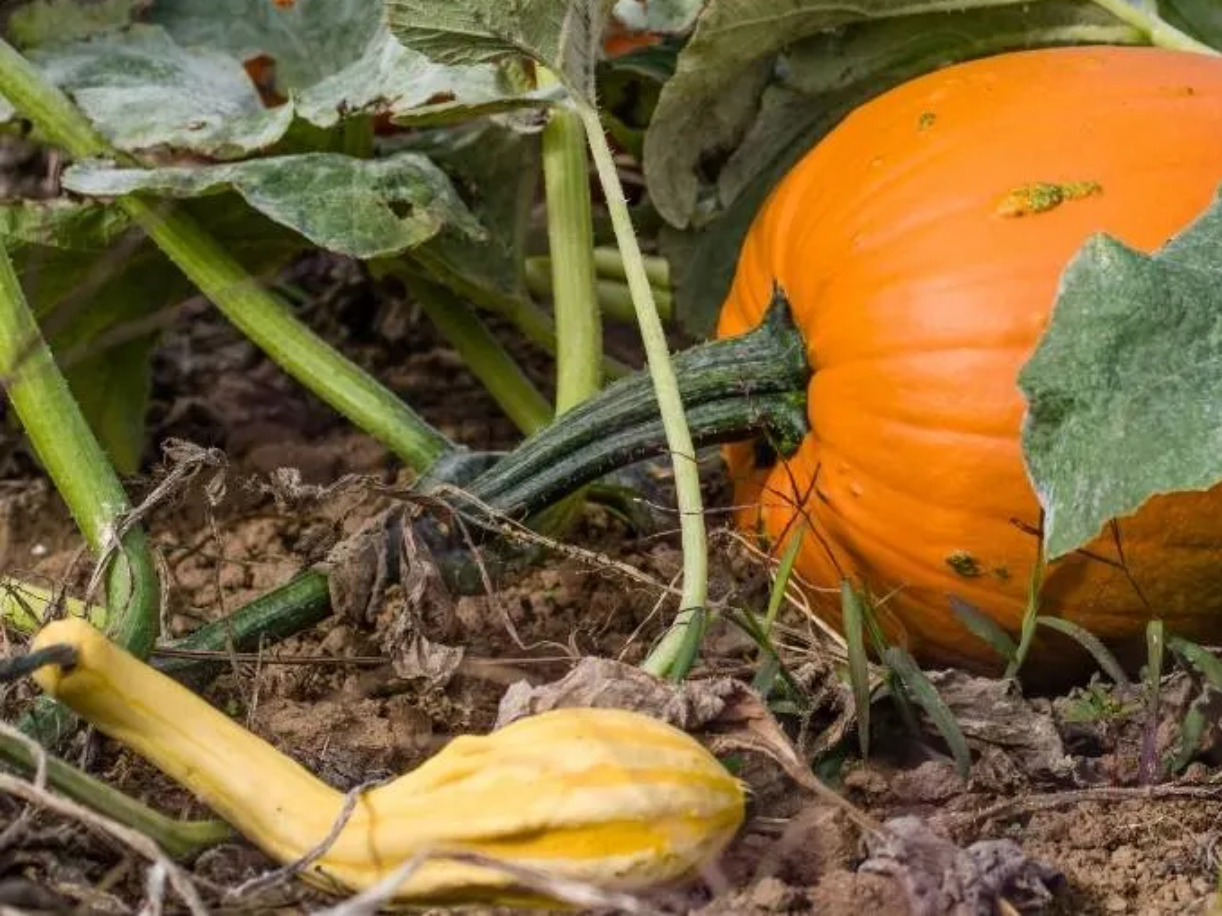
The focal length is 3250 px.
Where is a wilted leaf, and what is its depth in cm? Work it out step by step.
Pixel: (310, 197)
Edges: (65, 175), (468, 211)
Size in the image = √((468 − 65)² + (211 − 175)²) = 405 px
Physical size ≈ 14.4 cm
Distance = focal length × physical size ÷ size in the image = 3250 × 14.4 ÷ 405 = 115.6 cm
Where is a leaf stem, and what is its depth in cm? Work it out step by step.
Pixel: (670, 413)
Edges: (589, 105), (686, 672)
Size in the image = √((686 − 589)² + (672 − 105)²) = 575 px
Physical size ≈ 18.8 cm
Distance = focal length × physical size ÷ size in the image = 3250 × 18.8 ÷ 575 = 106.3 cm
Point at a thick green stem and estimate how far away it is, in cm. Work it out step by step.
Pixel: (571, 465)
Edges: (161, 664), (803, 346)
Size in the image = √((803 − 161)² + (664 − 346)²) = 716 px
Physical size ≈ 25.2 cm
Distance = focal length × physical size ÷ size in the image = 3250 × 25.2 ÷ 716 = 114.4 cm
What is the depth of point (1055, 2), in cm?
129.7
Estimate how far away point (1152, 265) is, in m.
1.008
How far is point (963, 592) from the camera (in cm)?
113.2
